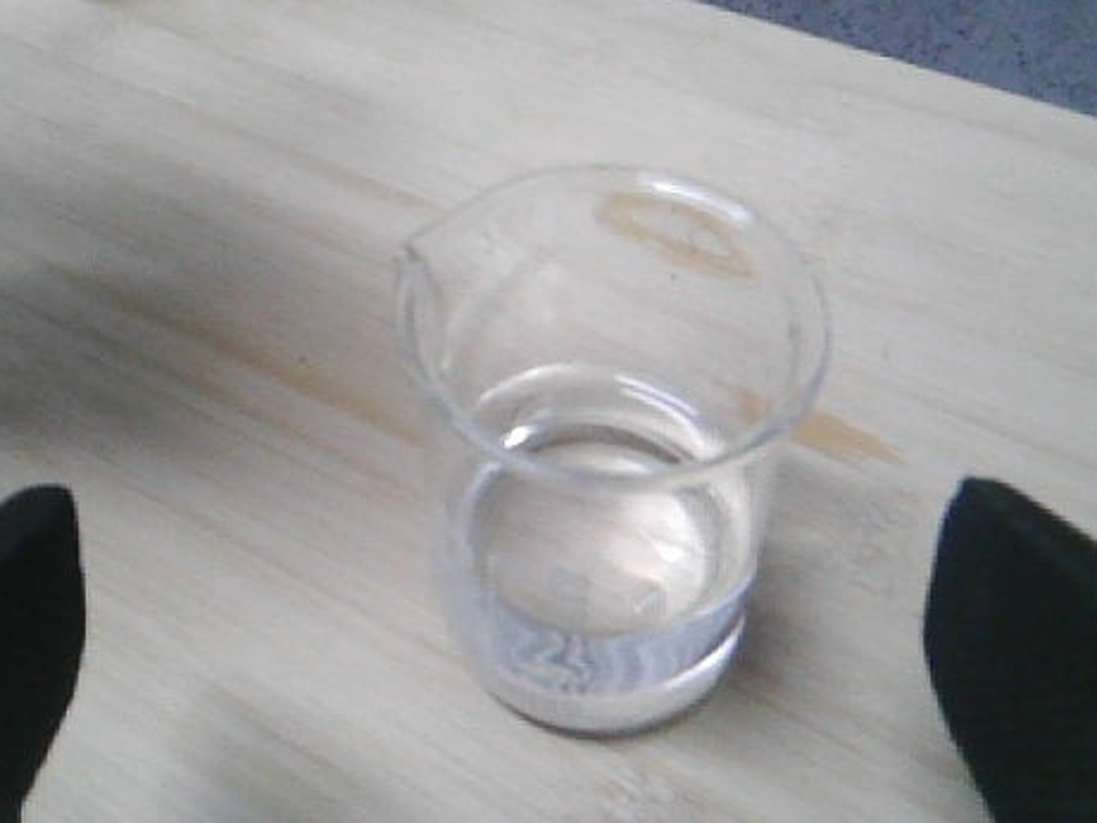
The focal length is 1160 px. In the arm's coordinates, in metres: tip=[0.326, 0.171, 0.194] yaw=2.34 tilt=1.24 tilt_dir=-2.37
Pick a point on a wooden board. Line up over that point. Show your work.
Wooden board: at (82, 227)
Spot straight below the gripper: (546, 799)
Error right in the picture: about -0.087 m
Error up in the picture: about 0.112 m
Picture right, in the arm's axes = (cos(yaw), sin(yaw)) = (cos(2.34), sin(2.34)) = (-0.696, 0.718)
Picture up, in the arm's axes = (-sin(yaw), cos(yaw)) = (-0.718, -0.696)
Move = error right * picture right + error up * picture up = -0.087 * (-0.696, 0.718) + 0.112 * (-0.718, -0.696) = (-0.020, -0.140) m
New position = tip + move = (0.326, 0.171) + (-0.020, -0.140) = (0.306, 0.031) m
Length of the move = sqrt((-0.020)^2 + (-0.140)^2) = 0.141 m
Lined up already (within 0.02 m)? 0.141 >= 0.02, so no
